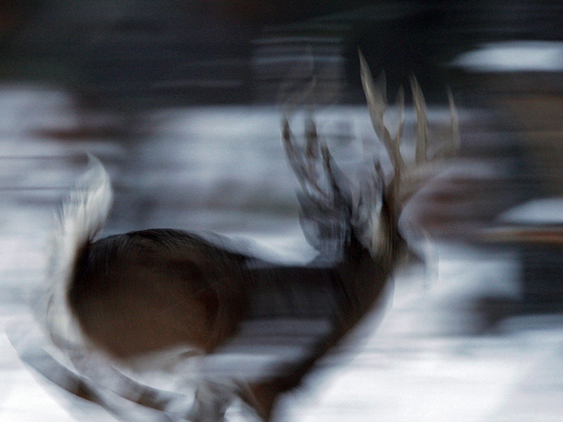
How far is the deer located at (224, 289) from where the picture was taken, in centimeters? Roughly 209 cm.
